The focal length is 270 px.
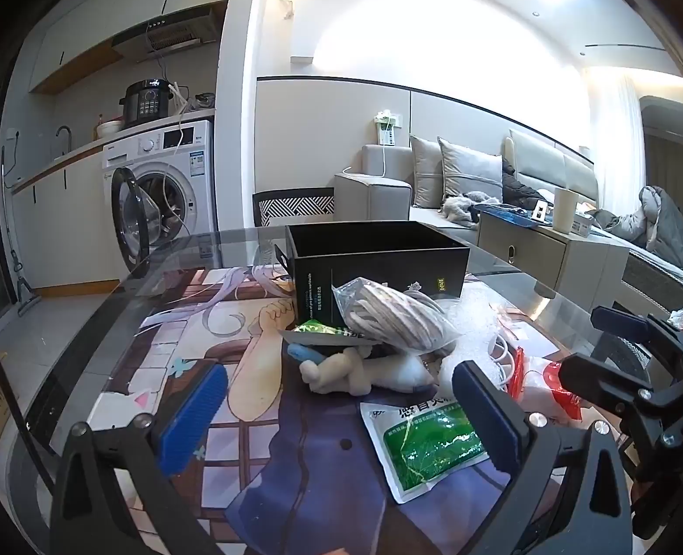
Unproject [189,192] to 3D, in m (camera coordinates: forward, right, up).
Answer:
(1.024, -0.682, 0.388)

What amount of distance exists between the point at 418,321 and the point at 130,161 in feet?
4.506

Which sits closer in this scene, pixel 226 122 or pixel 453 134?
pixel 226 122

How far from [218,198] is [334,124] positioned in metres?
0.924

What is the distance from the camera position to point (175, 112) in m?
1.053

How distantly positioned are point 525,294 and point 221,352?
15.40 inches

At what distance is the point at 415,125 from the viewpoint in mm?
1622

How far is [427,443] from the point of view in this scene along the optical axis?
12.6 centimetres

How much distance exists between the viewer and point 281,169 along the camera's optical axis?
1605mm

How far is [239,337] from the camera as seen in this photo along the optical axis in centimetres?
23.3

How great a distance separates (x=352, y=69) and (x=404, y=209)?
48.00 inches

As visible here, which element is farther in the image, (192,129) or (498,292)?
(192,129)

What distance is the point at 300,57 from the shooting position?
1283mm

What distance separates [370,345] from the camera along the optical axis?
171mm

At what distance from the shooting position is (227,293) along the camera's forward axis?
31.1 centimetres

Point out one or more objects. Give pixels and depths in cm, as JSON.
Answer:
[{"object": "beige plush toy", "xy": [343, 374], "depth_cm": 16.1}, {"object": "washing machine", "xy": [168, 186], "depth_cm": 98.7}, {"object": "green sachet", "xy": [430, 444], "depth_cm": 12.5}, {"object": "printed mat", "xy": [203, 326], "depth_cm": 24.4}, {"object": "open black box", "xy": [378, 261], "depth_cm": 23.3}, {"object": "sofa", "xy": [373, 201], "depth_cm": 101.6}]

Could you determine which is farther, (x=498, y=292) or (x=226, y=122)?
(x=226, y=122)

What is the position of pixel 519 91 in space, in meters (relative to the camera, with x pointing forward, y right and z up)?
(1.637, 1.673, 1.771)
